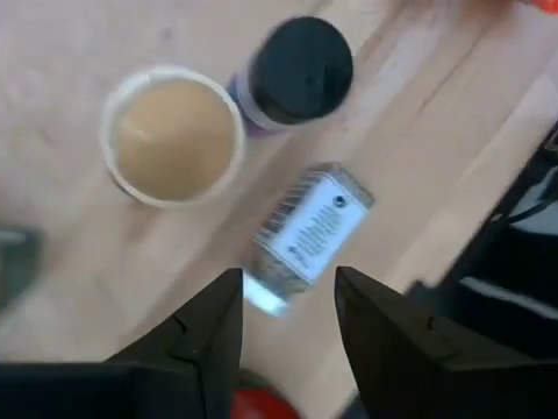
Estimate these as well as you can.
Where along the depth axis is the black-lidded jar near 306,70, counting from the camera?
About 16.4 centimetres
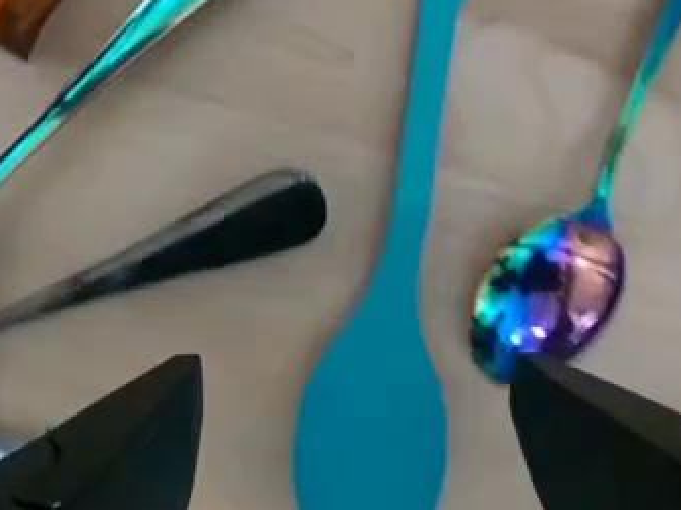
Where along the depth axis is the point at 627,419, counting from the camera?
About 8.0 centimetres
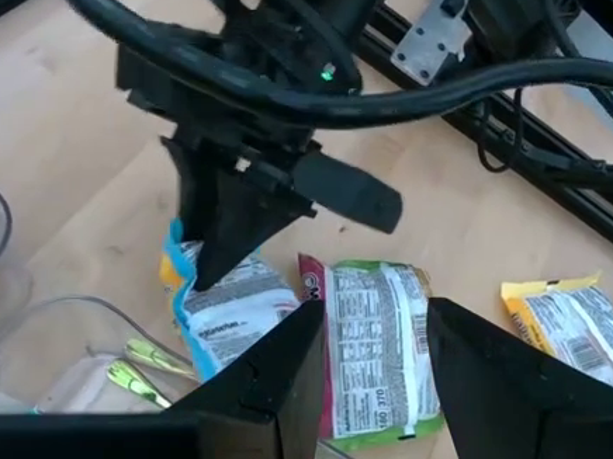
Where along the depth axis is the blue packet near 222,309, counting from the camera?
About 25.4 centimetres
